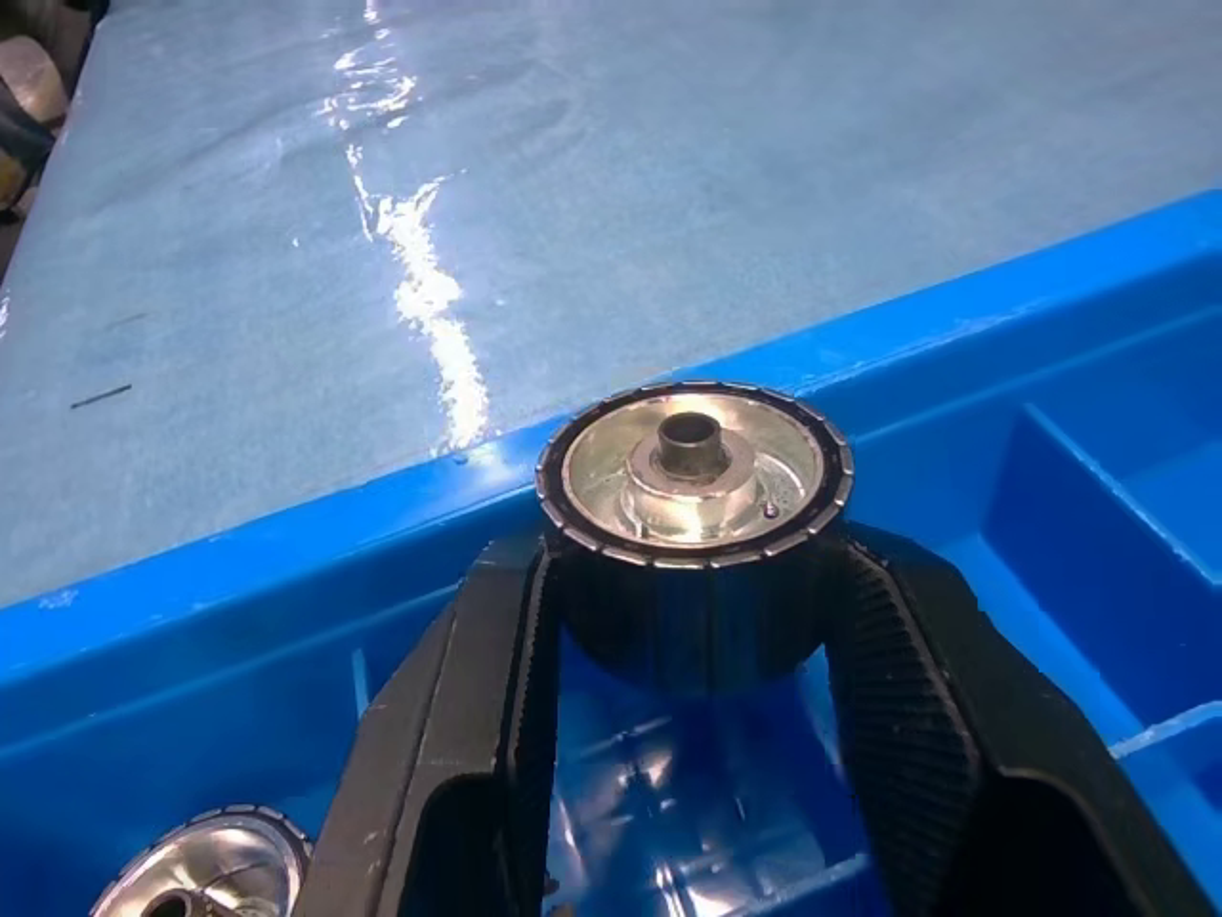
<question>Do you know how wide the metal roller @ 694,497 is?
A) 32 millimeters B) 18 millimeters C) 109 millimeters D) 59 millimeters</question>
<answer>A) 32 millimeters</answer>
